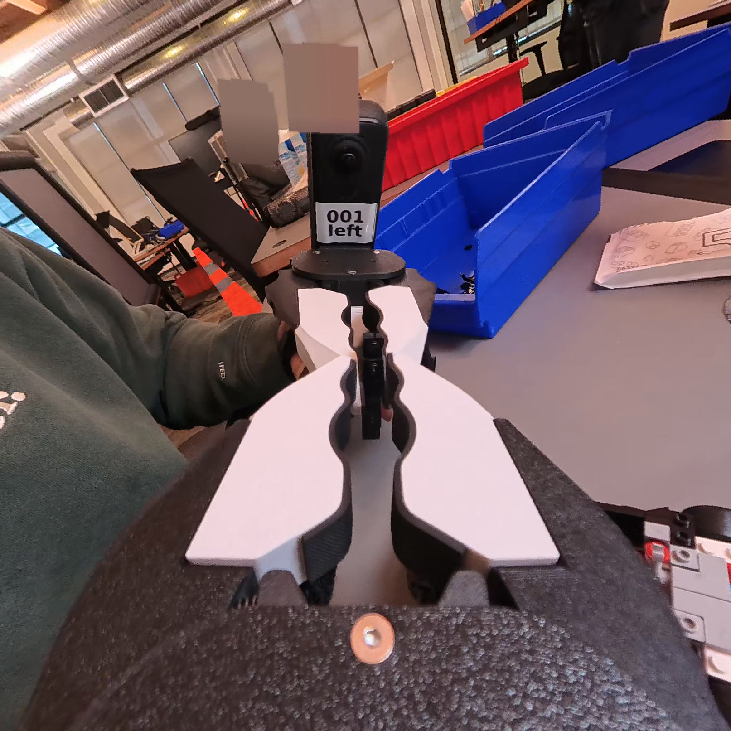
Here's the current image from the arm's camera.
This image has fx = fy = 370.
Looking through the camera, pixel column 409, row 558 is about 0.073 m away.
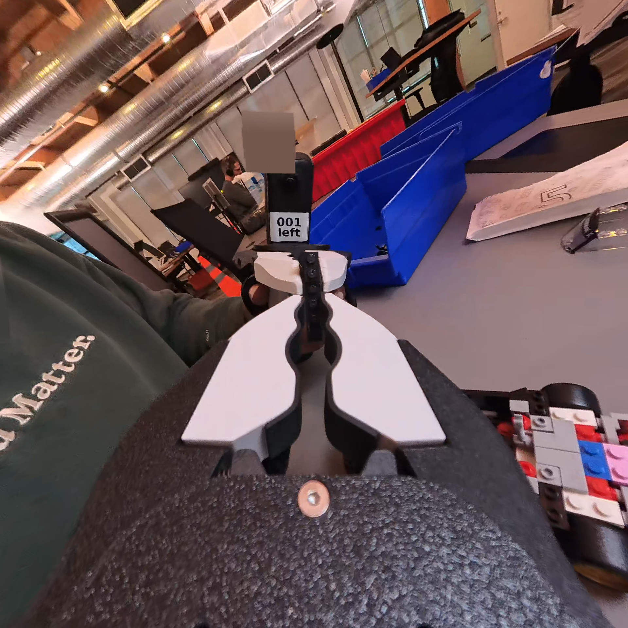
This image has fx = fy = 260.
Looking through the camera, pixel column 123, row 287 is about 0.362 m away.
